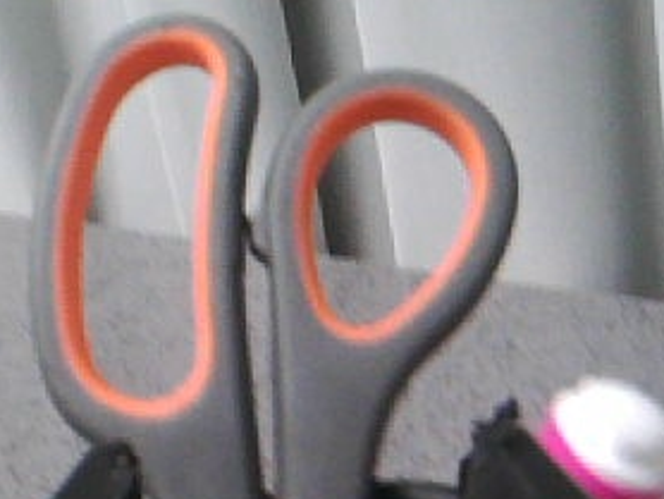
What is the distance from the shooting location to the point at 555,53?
429mm

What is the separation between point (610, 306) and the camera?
0.432 m

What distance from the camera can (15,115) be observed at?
591 mm

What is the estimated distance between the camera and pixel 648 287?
17.83 inches

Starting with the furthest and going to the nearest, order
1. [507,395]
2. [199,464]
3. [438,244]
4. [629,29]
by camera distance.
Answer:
[438,244]
[629,29]
[507,395]
[199,464]

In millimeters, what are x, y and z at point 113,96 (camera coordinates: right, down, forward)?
(-31, -22, 166)

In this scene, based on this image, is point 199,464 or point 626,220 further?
point 626,220

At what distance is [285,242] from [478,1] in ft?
1.017

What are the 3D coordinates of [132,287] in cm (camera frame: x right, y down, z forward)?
(-8.6, 1.6, 50.5)

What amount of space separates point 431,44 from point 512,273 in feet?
0.322

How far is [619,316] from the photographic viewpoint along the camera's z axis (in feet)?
1.397

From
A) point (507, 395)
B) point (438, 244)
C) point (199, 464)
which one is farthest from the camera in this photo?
point (438, 244)

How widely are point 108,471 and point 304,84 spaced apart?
415mm

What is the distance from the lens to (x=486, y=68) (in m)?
0.437

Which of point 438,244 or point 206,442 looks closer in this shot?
point 206,442

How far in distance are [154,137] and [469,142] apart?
442mm

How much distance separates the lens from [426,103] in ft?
0.476

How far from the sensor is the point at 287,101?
1.640 feet

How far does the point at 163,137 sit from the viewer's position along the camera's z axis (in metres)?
0.526

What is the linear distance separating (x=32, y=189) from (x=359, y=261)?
0.190 metres

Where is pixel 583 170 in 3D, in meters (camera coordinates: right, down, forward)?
(0.095, -0.030, 0.443)

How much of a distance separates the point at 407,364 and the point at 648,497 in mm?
30
